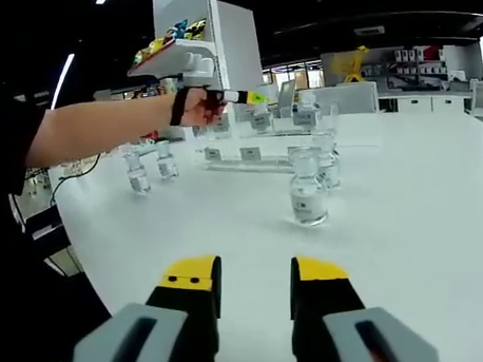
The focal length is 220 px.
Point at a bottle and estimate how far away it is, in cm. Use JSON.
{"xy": [307, 189], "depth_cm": 24.3}
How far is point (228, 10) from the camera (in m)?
3.04
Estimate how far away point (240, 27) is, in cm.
329.1
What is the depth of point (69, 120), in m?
0.28
